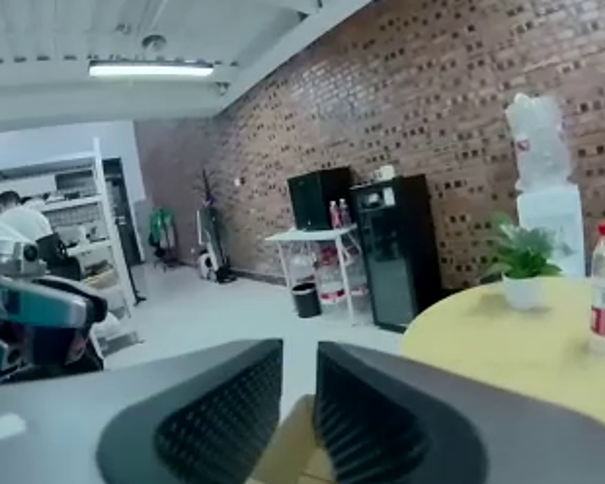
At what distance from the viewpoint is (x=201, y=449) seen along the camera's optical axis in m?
0.07

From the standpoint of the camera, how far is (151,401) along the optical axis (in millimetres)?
66

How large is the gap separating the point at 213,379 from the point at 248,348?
0.02 meters

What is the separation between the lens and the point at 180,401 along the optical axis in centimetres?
6.9

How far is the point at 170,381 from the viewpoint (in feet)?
0.25

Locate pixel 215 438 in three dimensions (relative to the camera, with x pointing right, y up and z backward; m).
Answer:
(-0.026, -0.059, -0.080)

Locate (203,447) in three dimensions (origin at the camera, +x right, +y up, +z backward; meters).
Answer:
(-0.028, -0.060, -0.076)

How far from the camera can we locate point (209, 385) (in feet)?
0.26

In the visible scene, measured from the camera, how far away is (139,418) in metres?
0.06

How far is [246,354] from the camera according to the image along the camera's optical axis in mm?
100

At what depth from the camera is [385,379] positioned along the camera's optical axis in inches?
3.20

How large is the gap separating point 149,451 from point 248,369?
0.04 m

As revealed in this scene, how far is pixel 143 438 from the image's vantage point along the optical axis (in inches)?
2.16

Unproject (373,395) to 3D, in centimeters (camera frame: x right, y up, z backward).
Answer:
(2.0, -4.4, -8.0)
